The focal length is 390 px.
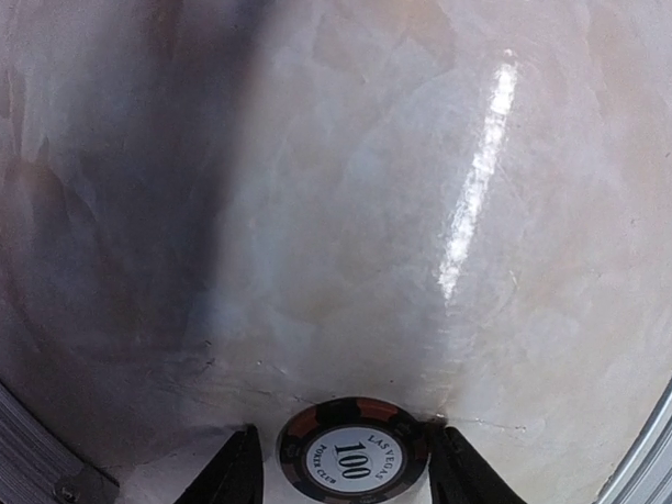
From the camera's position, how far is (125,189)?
0.078m

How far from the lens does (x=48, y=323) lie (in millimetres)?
86

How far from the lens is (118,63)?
0.071m

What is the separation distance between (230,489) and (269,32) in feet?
0.311

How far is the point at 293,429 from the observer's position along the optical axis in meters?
0.092

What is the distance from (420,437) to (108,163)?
0.103 metres

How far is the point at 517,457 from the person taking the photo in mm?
99

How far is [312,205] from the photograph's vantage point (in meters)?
0.080

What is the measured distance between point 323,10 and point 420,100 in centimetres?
2.8

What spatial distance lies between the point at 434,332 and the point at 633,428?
9.4 cm

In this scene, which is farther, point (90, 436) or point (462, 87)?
point (90, 436)

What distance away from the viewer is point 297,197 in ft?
0.262

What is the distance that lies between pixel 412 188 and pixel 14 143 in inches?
3.99

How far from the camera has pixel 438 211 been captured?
0.081 m

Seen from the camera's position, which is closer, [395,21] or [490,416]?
[395,21]

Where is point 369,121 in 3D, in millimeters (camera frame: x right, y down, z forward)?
(7, -27, 76)

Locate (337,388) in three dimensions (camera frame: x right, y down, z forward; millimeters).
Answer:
(0, 33, 91)

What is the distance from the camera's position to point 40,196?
7.8cm

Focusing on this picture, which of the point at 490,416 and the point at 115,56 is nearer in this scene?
the point at 115,56

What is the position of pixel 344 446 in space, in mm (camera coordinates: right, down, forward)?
(2, 50, 91)

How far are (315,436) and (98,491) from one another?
77 mm
